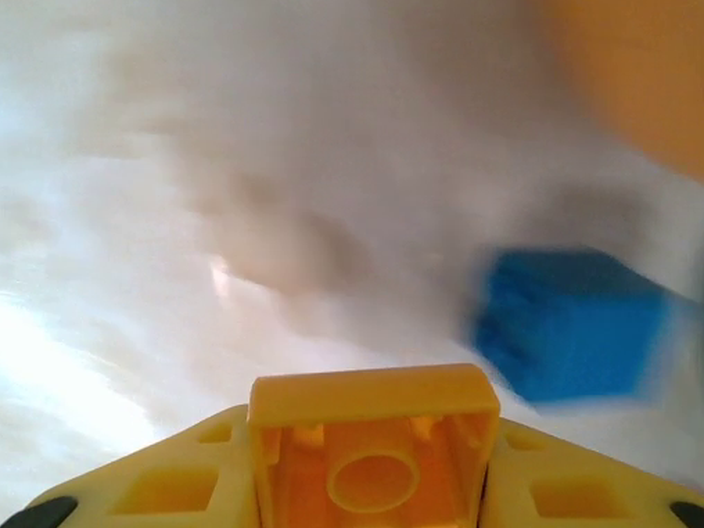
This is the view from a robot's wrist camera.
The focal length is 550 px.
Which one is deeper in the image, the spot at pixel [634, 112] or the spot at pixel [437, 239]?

spot at pixel [437, 239]

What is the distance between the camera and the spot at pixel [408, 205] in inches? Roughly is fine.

5

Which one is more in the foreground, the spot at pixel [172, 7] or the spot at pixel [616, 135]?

spot at pixel [172, 7]

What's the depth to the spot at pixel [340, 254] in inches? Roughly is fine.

5

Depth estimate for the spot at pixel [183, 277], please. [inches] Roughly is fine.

5

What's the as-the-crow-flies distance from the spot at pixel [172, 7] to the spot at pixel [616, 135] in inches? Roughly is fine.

5

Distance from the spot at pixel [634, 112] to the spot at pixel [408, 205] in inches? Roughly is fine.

2

